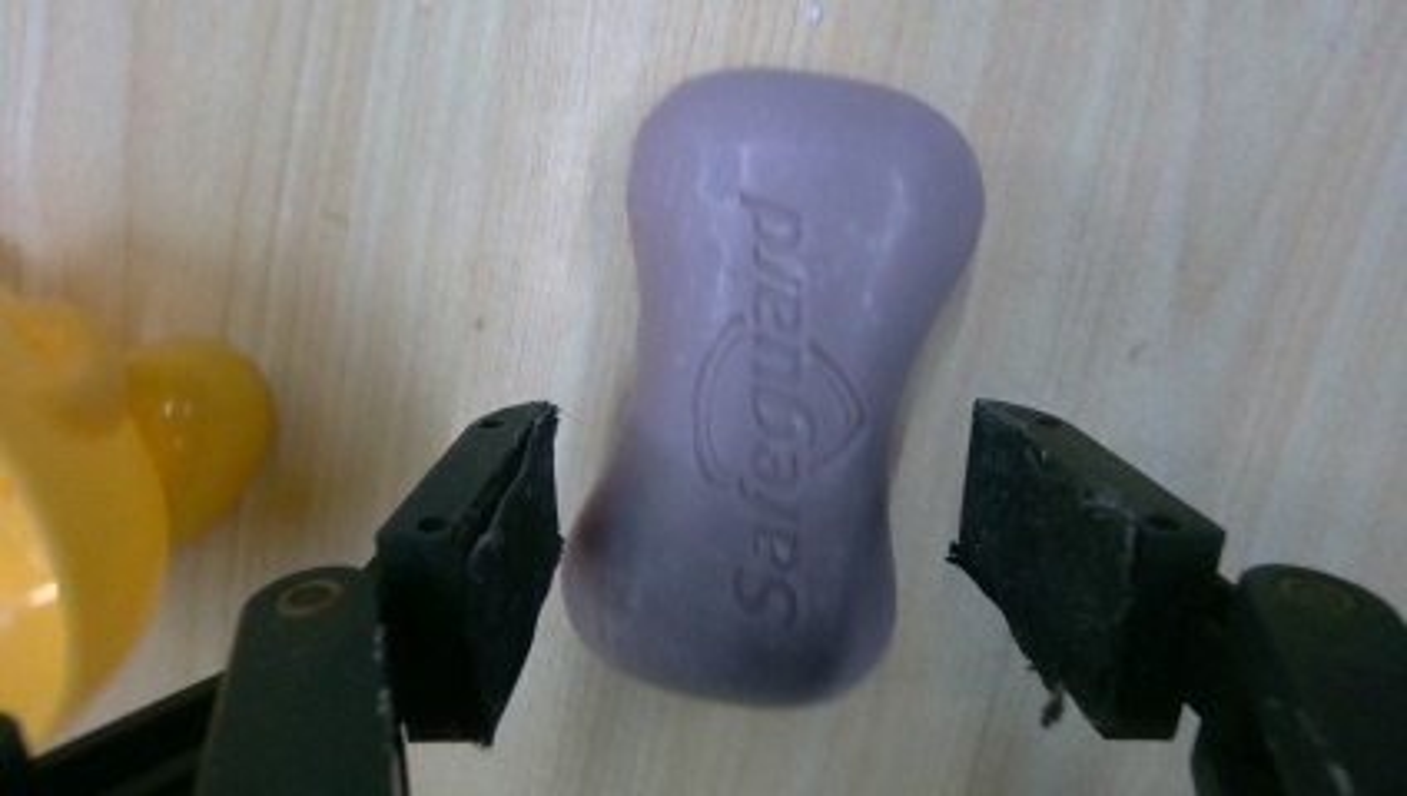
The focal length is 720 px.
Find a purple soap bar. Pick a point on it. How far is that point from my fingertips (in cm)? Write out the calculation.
Where the fingertips would meet: at (765, 446), depth ≈ 11.4 cm
Purple soap bar: at (808, 180), depth ≈ 9.6 cm
Forward = object depth − fingertip depth = 9.6 − 11.4 = -1.8 cm
Right of the fingertips ≈ 0.4 cm
Down from the fingertips ≈ -3.6 cm
Total distance = √(forward² + right² + down²) = √((-1.8)² + 0.4² + (-3.6)²) = 4.0 cm
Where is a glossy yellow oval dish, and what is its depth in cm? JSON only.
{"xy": [134, 432], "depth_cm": 10.6}
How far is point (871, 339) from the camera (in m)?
0.099
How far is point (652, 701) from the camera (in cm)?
13.6
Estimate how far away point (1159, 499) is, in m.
0.071
